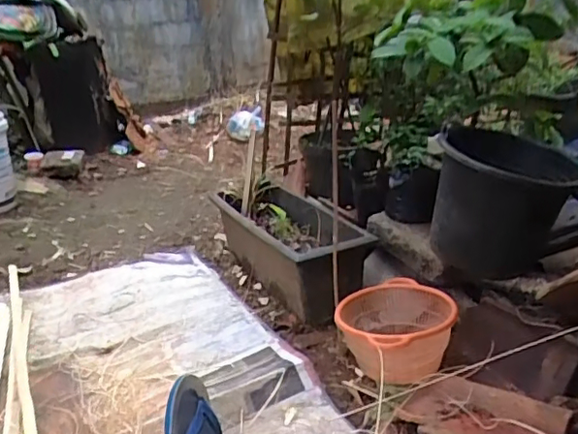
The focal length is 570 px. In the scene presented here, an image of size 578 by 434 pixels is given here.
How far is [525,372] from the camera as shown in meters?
1.05

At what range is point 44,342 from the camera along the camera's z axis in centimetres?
145.6

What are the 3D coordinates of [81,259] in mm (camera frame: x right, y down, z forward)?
(-675, 137, 1861)

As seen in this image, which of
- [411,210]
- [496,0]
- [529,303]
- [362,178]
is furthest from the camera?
[362,178]

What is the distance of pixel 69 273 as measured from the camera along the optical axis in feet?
5.75

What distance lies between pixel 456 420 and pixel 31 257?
1.42m

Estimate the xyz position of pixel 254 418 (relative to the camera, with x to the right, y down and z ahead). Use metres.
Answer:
(-0.068, 0.401, 1.132)

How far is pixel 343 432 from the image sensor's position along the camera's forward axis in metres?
1.04

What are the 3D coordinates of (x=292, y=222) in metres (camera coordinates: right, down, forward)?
(0.010, 0.016, 1.683)

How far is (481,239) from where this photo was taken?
1.25m

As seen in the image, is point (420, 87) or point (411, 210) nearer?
point (411, 210)

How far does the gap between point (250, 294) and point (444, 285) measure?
54.8 cm

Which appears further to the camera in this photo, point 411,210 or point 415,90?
point 415,90

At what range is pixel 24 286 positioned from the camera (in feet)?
5.49

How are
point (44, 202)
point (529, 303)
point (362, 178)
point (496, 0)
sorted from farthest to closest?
point (44, 202), point (362, 178), point (496, 0), point (529, 303)

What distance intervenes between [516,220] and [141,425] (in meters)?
0.88

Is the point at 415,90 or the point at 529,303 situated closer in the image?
the point at 529,303

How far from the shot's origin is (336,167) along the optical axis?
1.72m

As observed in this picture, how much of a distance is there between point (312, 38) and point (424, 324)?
0.90 meters

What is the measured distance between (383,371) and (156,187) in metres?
1.81

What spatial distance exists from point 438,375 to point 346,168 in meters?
0.78

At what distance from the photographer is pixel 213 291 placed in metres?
1.62

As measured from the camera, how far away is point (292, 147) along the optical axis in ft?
9.34
